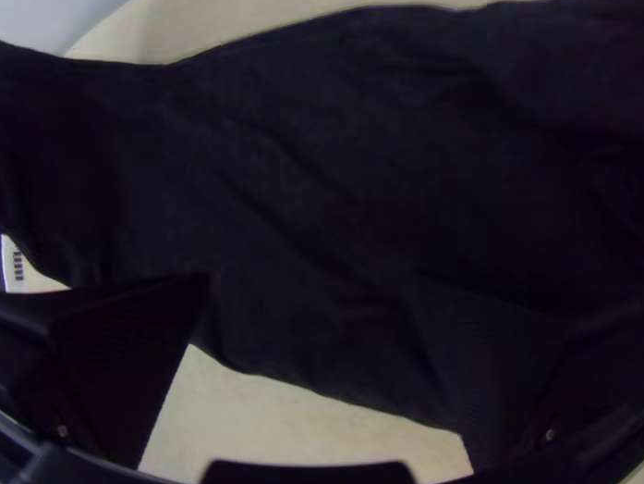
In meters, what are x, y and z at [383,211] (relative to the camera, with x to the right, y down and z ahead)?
(0.023, -0.011, 0.116)

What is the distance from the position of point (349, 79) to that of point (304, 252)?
0.08 meters

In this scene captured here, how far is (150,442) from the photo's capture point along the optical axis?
0.25 metres

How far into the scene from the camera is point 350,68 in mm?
128

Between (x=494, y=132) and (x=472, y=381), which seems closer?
(x=472, y=381)

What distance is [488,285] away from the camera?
10.0 cm

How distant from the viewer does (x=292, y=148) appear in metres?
0.13

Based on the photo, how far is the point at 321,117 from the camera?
13.0 cm

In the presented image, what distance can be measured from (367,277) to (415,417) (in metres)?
0.07

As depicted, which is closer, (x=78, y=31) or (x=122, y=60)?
(x=122, y=60)

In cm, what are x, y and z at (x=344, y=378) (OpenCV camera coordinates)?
(0.9, 5.6, 12.1)

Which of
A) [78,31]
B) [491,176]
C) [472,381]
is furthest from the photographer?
[78,31]

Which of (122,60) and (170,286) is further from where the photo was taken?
(122,60)

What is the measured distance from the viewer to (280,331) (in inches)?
5.27

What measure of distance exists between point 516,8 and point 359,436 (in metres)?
0.22

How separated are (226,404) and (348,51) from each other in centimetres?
21.6

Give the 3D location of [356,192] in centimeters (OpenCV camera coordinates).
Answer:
(1.3, -1.9, 11.9)

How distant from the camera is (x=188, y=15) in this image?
174 millimetres

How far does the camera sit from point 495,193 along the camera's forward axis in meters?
0.10

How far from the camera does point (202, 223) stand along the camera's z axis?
153 millimetres

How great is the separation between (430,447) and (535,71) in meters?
0.18

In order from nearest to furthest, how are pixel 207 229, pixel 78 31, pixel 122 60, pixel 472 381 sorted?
pixel 472 381 < pixel 207 229 < pixel 122 60 < pixel 78 31

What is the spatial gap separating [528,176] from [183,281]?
0.12m
